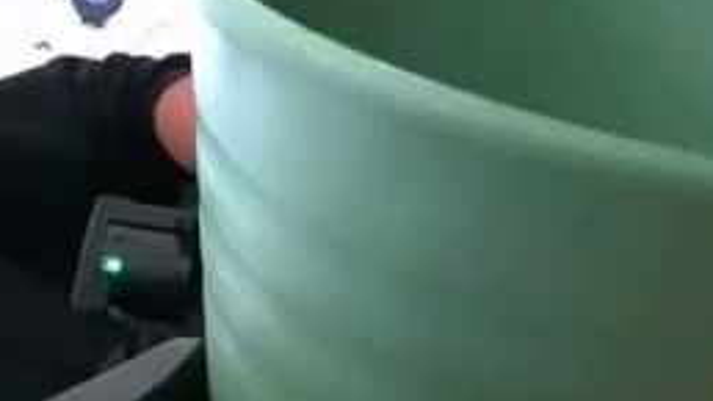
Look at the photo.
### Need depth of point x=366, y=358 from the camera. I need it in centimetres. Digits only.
7.0

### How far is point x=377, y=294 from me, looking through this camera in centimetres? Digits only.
6.6

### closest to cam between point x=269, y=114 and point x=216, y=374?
point x=269, y=114

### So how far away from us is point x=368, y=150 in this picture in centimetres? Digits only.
6.1

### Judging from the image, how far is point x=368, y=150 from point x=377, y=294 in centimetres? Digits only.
1.2

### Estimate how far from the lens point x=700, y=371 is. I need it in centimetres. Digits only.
6.1

